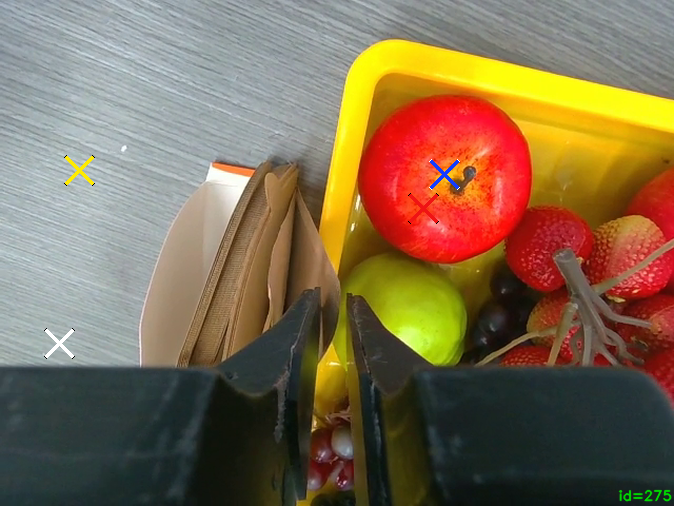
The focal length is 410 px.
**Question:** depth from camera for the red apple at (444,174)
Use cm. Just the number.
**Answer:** 16.9

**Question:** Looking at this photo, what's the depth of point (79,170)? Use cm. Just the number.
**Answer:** 23.6

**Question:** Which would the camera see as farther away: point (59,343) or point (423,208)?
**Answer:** point (59,343)

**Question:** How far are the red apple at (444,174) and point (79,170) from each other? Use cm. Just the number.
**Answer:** 20.5

